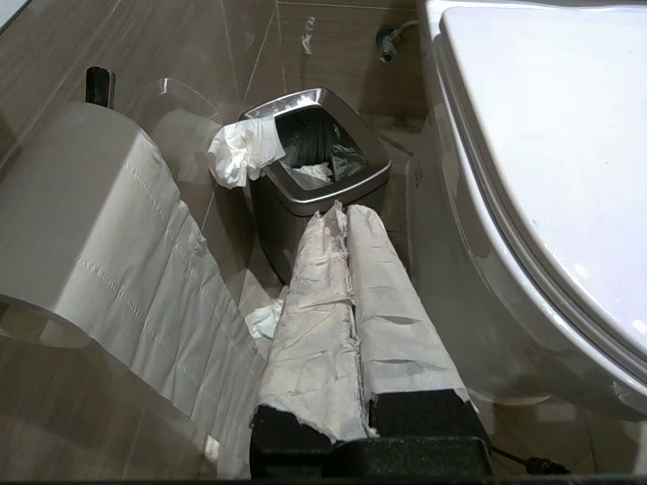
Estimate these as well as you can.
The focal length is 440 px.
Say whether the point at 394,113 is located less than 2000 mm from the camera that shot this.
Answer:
Yes
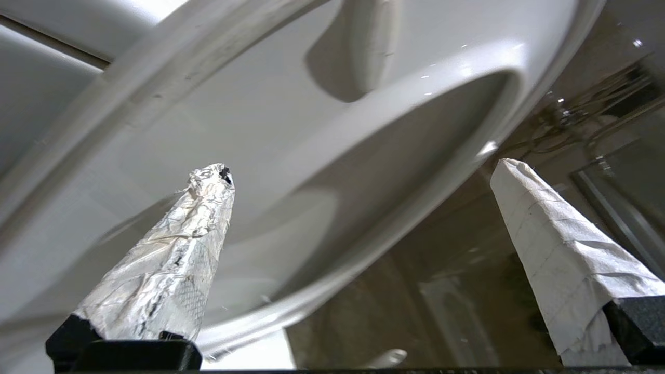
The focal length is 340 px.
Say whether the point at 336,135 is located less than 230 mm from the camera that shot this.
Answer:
Yes
